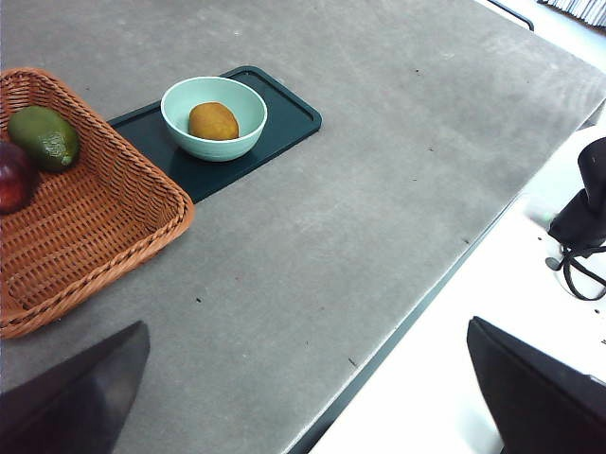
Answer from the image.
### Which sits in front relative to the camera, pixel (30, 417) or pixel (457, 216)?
pixel (30, 417)

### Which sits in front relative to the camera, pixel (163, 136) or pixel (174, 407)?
pixel (174, 407)

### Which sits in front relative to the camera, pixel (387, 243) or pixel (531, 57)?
pixel (387, 243)

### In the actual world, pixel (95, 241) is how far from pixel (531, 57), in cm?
~84.2 cm

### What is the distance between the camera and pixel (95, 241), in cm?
~42.3 cm

